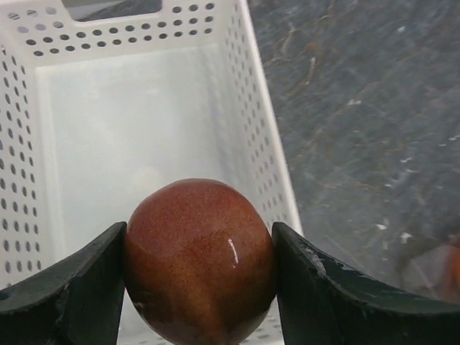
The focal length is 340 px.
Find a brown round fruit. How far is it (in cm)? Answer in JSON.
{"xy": [201, 262], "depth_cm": 10.8}
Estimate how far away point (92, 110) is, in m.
0.326
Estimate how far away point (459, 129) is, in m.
0.348
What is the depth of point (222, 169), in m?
0.322
